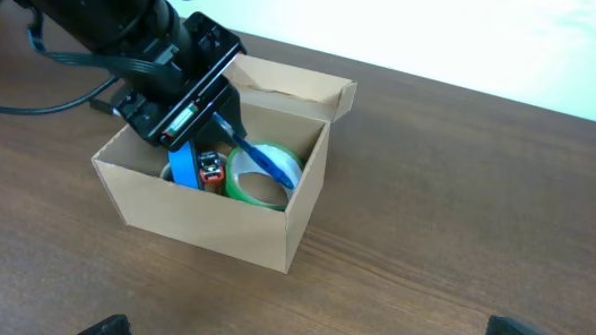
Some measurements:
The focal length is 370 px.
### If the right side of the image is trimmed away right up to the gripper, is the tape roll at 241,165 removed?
no

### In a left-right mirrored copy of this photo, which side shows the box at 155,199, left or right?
right

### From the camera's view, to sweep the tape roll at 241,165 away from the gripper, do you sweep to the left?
yes

